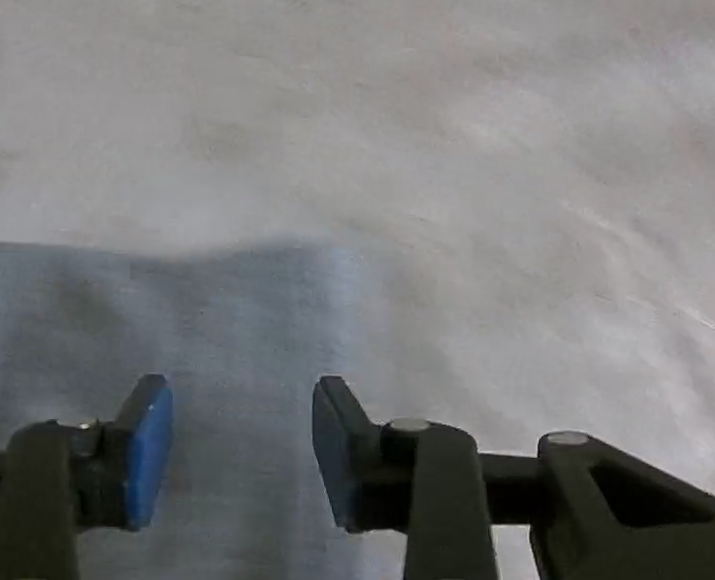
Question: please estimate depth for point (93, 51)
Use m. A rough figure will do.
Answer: 0.40

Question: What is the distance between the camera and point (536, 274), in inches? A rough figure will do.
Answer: 12

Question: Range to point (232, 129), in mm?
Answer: 353

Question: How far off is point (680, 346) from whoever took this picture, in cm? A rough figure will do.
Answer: 27

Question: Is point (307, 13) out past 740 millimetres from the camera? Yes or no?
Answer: No

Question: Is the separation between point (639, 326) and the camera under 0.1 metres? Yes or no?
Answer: No

